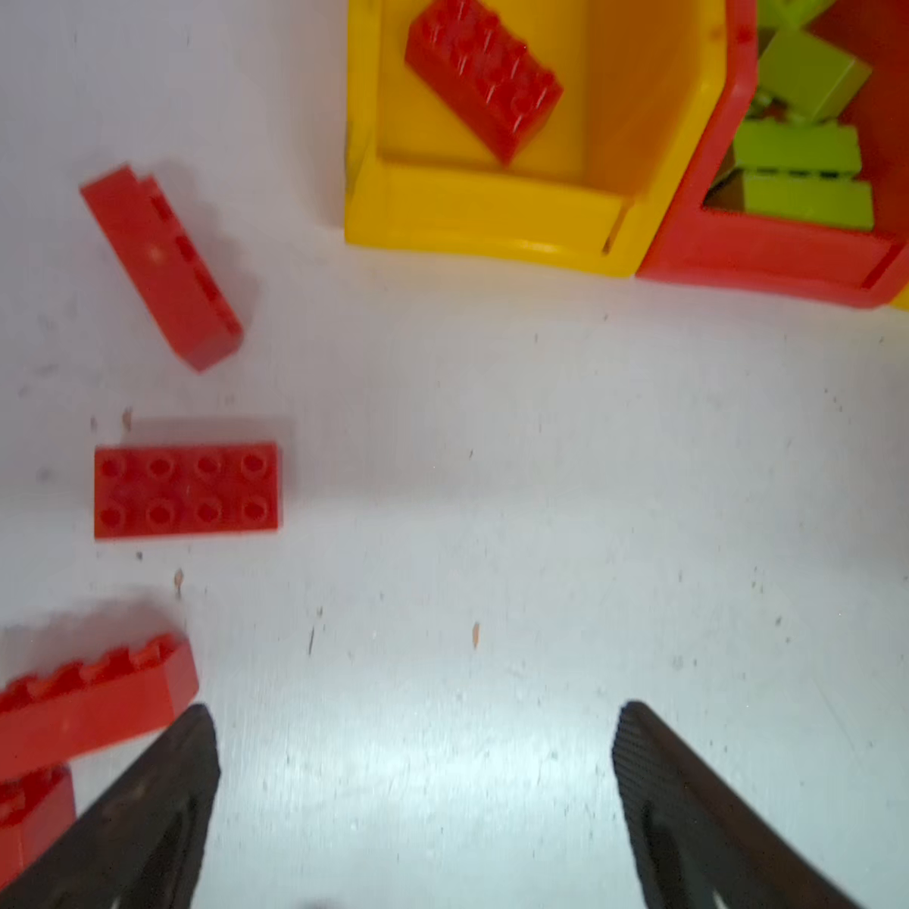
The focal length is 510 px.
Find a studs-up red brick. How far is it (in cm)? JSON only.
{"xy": [85, 708], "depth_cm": 16.6}
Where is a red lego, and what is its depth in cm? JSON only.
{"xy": [479, 67], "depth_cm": 21.2}
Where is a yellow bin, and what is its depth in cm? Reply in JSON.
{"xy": [570, 210], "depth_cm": 19.3}
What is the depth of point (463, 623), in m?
0.218
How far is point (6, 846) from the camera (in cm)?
15.9
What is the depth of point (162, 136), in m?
0.213
